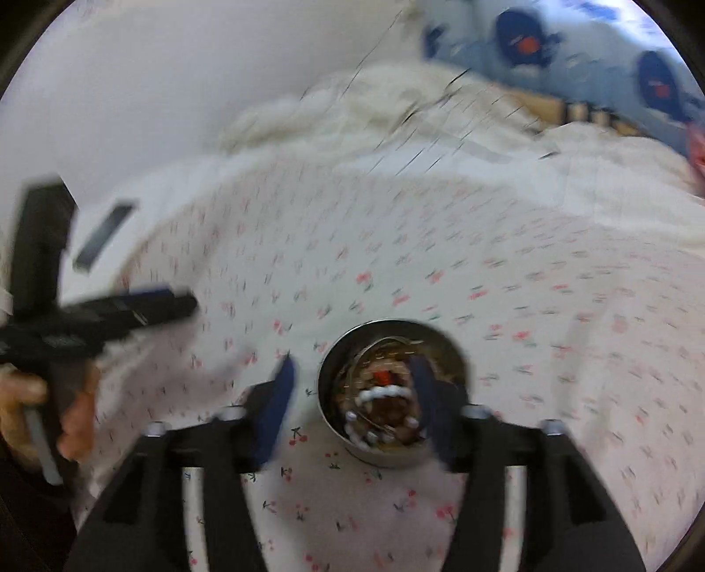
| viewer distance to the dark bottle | Not in frame. |
| estimated depth of the small steel bowl | 125 mm. |
